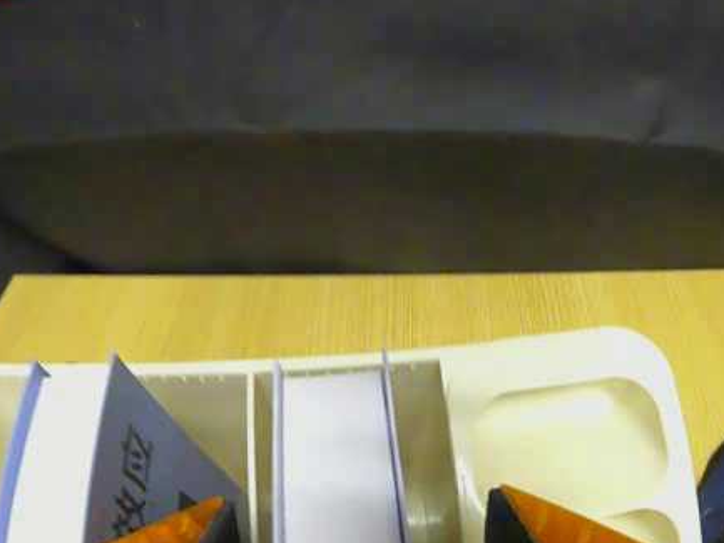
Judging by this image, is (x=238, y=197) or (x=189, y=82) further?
(x=238, y=197)

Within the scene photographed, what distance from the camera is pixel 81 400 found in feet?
0.463

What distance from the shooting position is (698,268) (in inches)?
18.59

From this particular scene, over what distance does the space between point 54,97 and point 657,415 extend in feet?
1.494

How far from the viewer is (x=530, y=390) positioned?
0.206 m

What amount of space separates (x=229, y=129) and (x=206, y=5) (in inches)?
4.25

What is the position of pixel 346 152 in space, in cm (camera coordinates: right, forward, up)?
(-1.1, 38.4, 10.0)

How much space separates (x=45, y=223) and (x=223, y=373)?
366mm

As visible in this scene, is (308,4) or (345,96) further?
(345,96)

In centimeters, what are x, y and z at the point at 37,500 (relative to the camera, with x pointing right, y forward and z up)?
(-9.0, 11.4, -7.2)

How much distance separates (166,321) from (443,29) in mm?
364

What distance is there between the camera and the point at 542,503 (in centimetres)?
12.7

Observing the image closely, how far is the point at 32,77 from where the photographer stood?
1.077ft

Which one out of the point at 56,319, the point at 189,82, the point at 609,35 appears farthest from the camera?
the point at 56,319

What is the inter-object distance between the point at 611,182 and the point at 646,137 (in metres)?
0.054

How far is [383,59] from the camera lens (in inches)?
12.94

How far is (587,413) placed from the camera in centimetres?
20.7

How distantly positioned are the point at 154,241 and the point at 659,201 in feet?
1.492

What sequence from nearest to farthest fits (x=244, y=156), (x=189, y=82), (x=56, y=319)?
(x=189, y=82) < (x=244, y=156) < (x=56, y=319)

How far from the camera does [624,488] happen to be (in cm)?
18.1

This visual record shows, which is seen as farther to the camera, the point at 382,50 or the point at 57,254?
the point at 57,254

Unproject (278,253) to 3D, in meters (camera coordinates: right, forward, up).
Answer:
(-0.076, 0.478, 0.019)

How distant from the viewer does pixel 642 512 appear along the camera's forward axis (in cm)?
17.4
